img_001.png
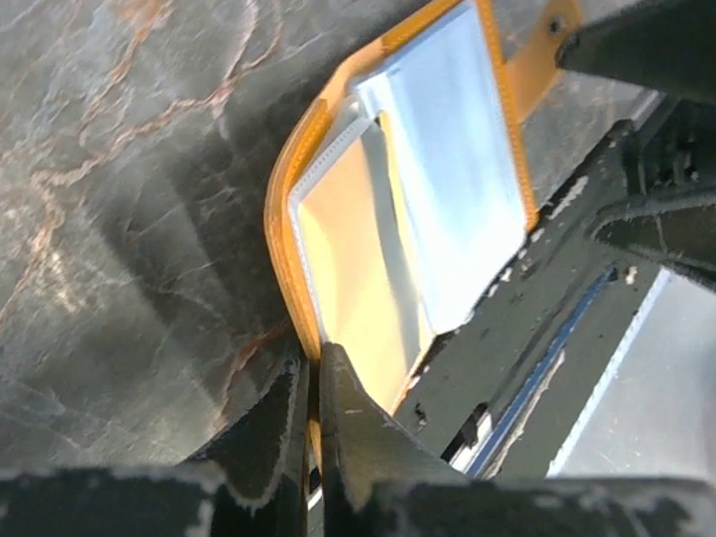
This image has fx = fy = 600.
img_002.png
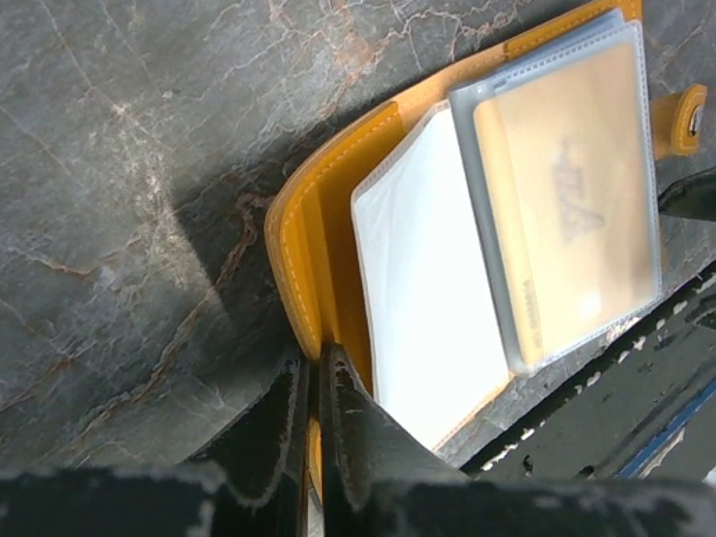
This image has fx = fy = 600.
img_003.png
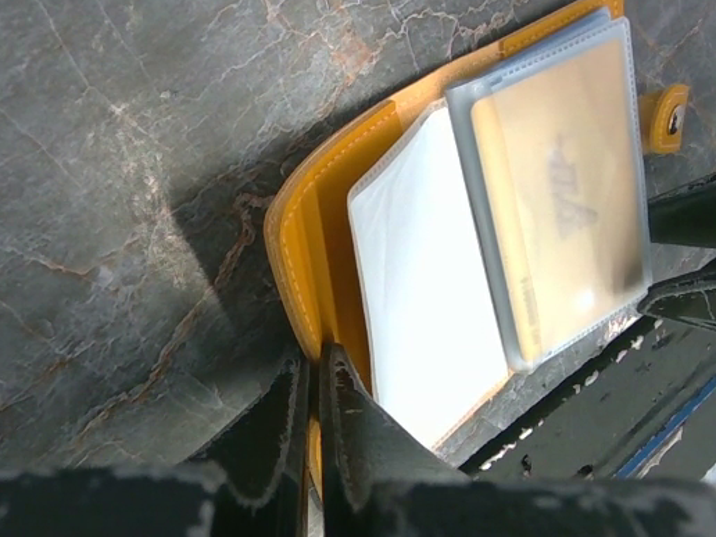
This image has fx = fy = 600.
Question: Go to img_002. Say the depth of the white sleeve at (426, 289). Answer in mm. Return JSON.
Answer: {"answer_mm": 159}

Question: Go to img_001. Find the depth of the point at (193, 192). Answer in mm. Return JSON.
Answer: {"answer_mm": 146}

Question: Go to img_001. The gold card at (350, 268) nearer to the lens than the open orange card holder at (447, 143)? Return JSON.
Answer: {"answer": true}

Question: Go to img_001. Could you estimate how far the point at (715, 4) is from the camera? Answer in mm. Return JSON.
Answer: {"answer_mm": 213}

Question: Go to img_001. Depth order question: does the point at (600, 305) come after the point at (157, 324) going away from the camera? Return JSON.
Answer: {"answer": true}

